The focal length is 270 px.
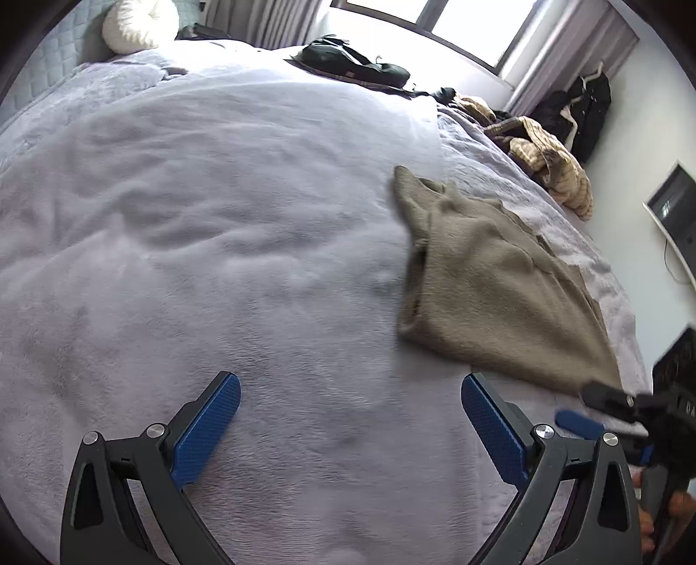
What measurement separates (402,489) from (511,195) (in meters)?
0.54

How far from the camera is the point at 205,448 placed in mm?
75

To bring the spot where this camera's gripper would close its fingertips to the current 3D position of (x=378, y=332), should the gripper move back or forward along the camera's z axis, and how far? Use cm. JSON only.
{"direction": "forward", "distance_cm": 4.6}

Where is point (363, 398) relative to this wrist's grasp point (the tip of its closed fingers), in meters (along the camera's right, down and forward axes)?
(0.008, 0.023, 0.017)

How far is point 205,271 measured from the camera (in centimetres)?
14.2

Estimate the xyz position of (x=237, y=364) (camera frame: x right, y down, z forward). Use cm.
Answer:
(-5.4, 3.2, 11.8)

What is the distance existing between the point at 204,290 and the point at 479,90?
2116 mm

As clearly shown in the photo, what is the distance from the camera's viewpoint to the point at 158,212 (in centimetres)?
16.3

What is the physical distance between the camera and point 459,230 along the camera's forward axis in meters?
0.26

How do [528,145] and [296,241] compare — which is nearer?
[296,241]

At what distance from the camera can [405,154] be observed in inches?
14.71

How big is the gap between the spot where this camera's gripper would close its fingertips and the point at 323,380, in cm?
1.9

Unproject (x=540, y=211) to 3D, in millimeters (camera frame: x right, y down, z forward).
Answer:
(421, -191, 466)

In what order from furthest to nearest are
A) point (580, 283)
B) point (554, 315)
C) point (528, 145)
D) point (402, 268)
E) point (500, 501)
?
point (528, 145) → point (580, 283) → point (554, 315) → point (402, 268) → point (500, 501)

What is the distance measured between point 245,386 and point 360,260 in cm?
12.5

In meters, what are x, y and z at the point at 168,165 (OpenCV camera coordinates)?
(-0.171, -0.123, 0.187)

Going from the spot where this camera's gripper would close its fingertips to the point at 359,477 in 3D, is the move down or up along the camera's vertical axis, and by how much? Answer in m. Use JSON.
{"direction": "down", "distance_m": 0.061}

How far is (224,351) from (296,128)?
290mm

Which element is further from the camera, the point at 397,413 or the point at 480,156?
the point at 480,156

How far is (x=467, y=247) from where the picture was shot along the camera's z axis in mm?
251

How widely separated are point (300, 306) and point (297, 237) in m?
0.06

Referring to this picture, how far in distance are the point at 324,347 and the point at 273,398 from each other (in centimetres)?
4.2

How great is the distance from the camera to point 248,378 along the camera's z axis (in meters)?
0.12

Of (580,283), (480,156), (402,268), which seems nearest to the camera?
(402,268)

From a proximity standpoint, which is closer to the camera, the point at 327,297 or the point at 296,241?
the point at 327,297

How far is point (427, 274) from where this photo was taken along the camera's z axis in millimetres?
203

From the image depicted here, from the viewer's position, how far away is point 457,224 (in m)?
0.27
